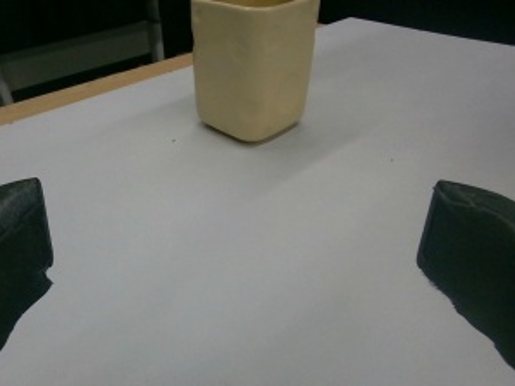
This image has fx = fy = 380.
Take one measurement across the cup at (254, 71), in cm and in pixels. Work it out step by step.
True span ≈ 10.0 cm
Opposite edges: (193, 71), (310, 71)
Span in pixels = 310 − 193 = 117 px
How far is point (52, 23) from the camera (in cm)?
170.7
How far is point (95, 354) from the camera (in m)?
0.182
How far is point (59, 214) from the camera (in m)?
0.265
